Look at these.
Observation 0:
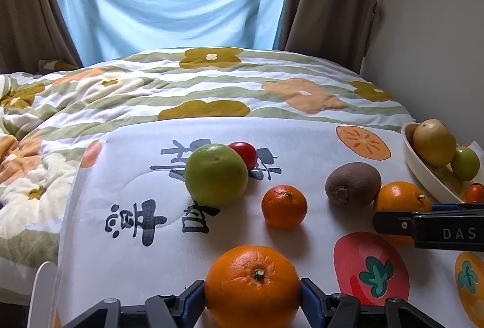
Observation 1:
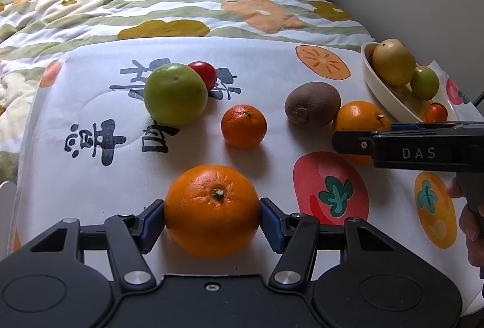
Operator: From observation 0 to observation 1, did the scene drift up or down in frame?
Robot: up
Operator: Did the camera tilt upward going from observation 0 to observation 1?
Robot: no
